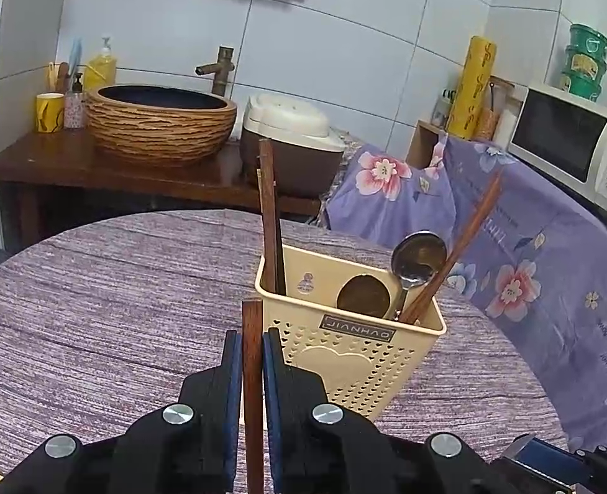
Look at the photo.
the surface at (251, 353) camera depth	115 mm
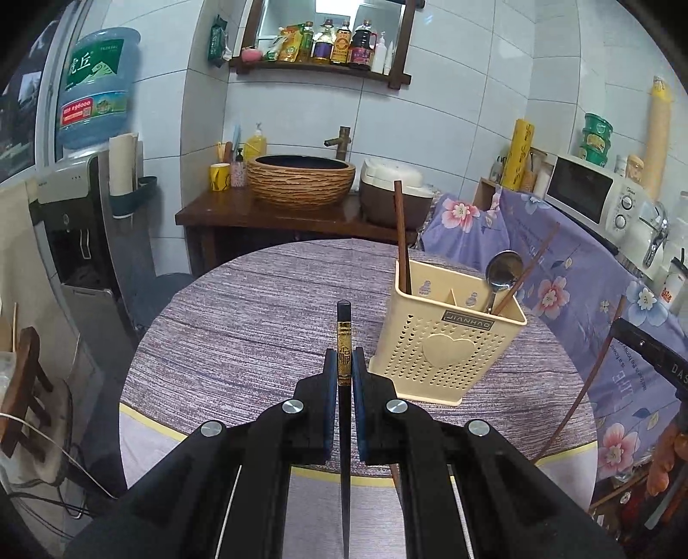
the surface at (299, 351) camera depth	352 mm
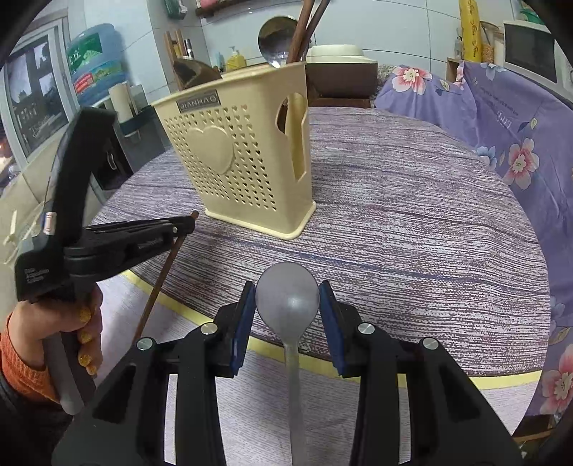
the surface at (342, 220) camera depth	225 mm
